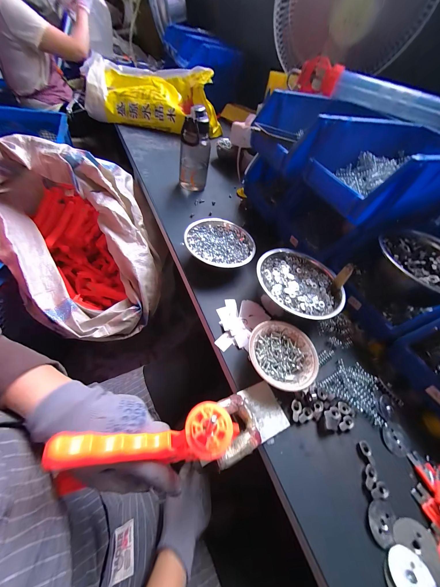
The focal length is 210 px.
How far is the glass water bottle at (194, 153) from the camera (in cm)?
67.4
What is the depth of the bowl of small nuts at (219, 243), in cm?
53.0
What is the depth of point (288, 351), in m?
0.36
